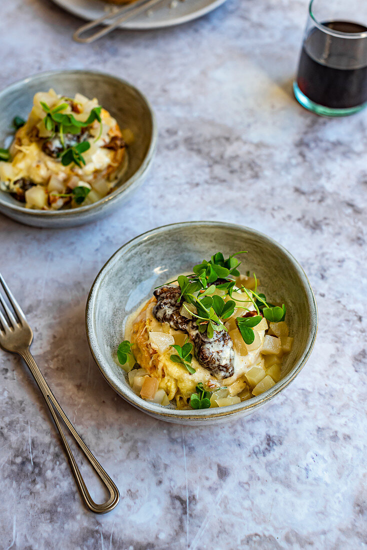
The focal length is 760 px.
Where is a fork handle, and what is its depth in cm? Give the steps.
Pixel: (77, 439)
Edge pixels: (25, 351), (109, 510)
Span in pixels = sqrt((109 - 25)**2 + (510 - 351)**2) = 180 px
Actual span ~ 12.0 cm
Depth = focal length * actual span / span in pixels = 760 * 12.0 / 180 = 50.7 cm
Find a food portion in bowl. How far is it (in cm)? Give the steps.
Pixel: (206, 339)
Edge pixels: (123, 369), (285, 309)
Span in pixels = sqrt((285 - 123)**2 + (369 - 309)**2) = 173 px
Actual span ~ 11.7 cm
Depth = focal length * actual span / span in pixels = 760 * 11.7 / 173 = 51.4 cm
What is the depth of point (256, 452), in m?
0.516
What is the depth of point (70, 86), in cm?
69.7
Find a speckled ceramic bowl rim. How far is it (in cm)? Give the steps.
Pixel: (215, 411)
Edge pixels: (85, 323), (315, 340)
Span in pixels = sqrt((315 - 85)**2 + (340 - 323)**2) = 231 px
Actual span ~ 14.9 cm
Depth = focal length * actual span / span in pixels = 760 * 14.9 / 231 = 49.0 cm
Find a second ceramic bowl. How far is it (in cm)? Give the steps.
Pixel: (181, 258)
Edge pixels: (87, 307), (313, 296)
Span in pixels = sqrt((313 - 87)**2 + (307 - 296)**2) = 226 px
Actual span ~ 16.6 cm
Depth = focal length * actual span / span in pixels = 760 * 16.6 / 226 = 55.8 cm
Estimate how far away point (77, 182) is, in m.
0.635
